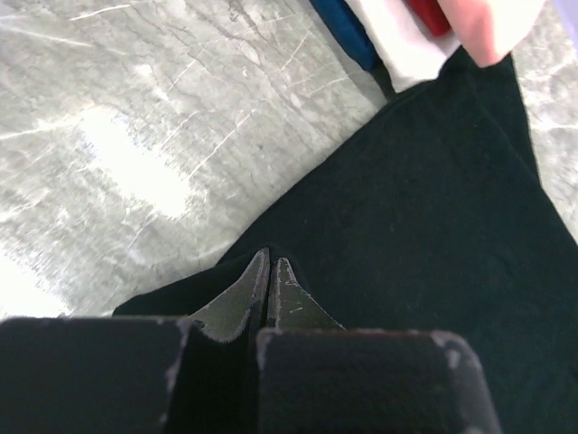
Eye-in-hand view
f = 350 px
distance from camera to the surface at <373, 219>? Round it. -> 10 in
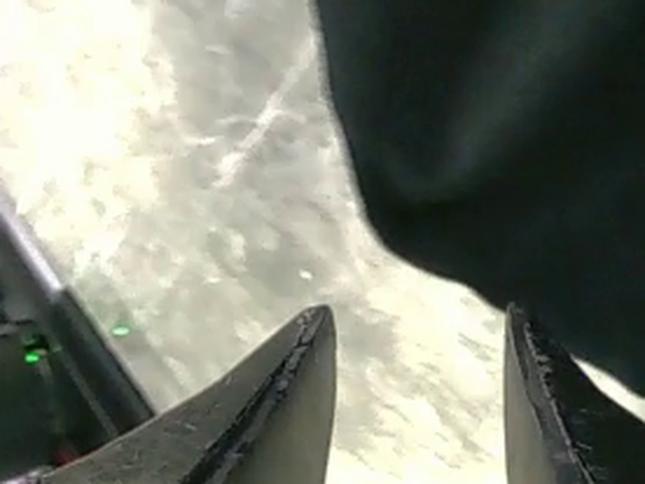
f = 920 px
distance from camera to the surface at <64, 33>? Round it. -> 15 in
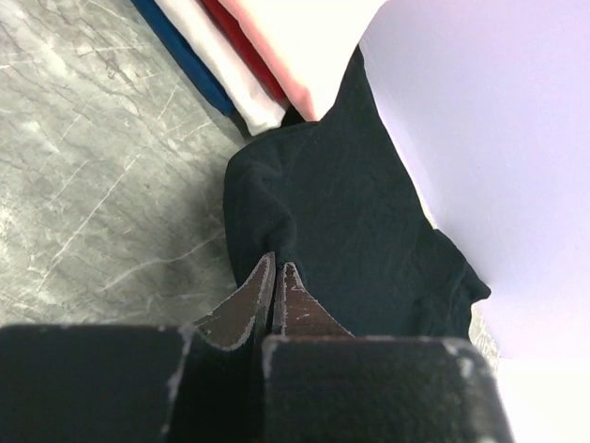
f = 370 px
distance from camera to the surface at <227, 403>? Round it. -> 2 in
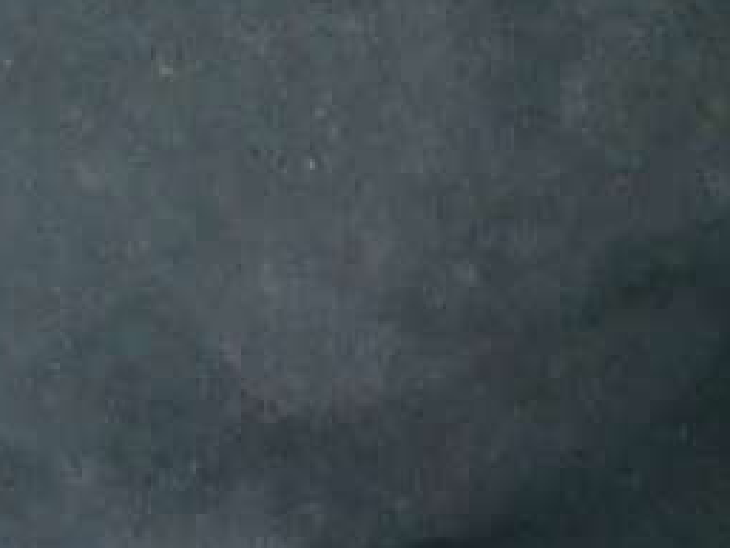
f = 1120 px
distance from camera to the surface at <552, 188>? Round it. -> 4 in
